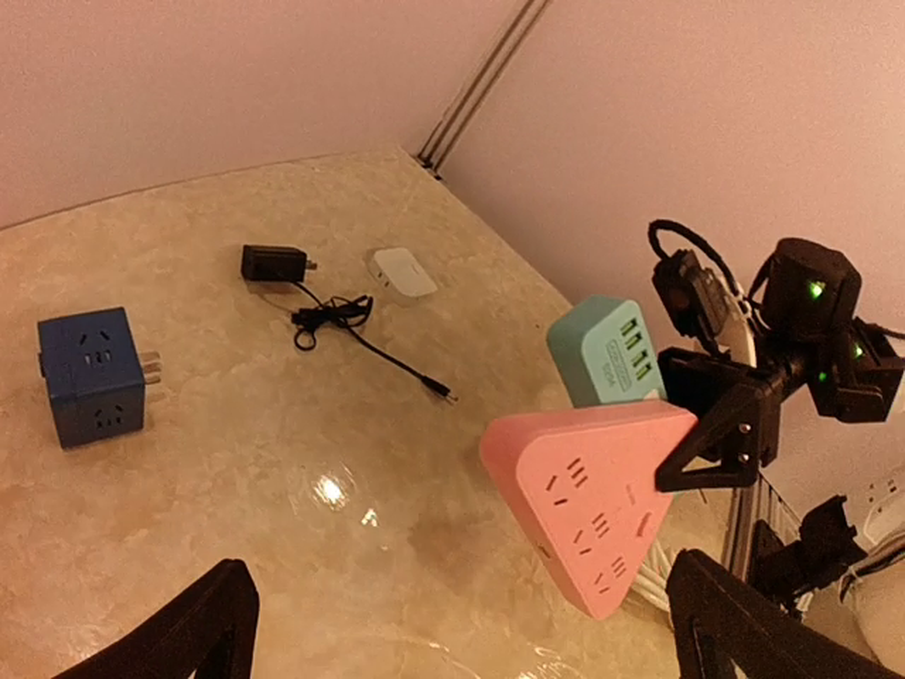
> To get the pink block at <570, 470> onto the teal power strip, is the required image direction down or up?
up
> If we want the gripper farther from the teal power strip, do we nudge it right or left?
left
> In which horizontal direction in the image should the gripper be moved to increase its clearance from the pink block at <570, 470>?
left
